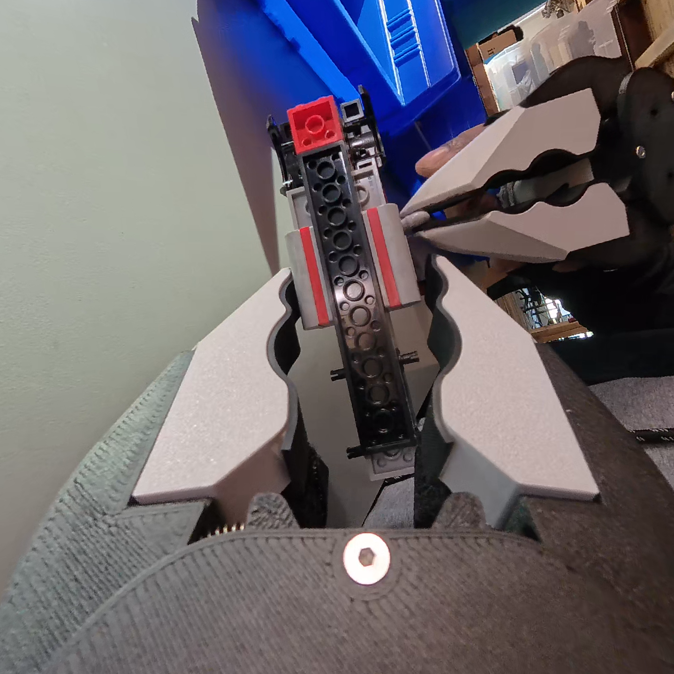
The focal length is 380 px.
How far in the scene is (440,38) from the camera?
31.1 centimetres

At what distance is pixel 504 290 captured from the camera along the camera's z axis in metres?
2.659

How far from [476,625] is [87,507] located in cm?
5.9

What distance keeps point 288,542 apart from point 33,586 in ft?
0.114

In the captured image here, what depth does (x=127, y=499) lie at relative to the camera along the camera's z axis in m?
0.067

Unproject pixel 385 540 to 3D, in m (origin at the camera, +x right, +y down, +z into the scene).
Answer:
(0.007, 0.028, 0.055)

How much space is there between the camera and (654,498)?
6.0 centimetres

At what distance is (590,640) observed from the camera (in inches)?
1.76

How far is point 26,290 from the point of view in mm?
111

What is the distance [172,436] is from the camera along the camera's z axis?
76mm

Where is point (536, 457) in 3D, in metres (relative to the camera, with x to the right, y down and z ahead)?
(0.036, 0.021, 0.067)

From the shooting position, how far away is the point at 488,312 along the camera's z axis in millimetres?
100

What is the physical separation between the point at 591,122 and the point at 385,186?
253 mm

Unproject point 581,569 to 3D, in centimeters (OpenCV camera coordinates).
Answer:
(3.4, 3.2, 5.3)

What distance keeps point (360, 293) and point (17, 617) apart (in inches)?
3.55

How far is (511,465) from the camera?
66 mm

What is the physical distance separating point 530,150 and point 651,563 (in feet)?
0.442

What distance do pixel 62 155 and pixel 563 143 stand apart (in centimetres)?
18.2
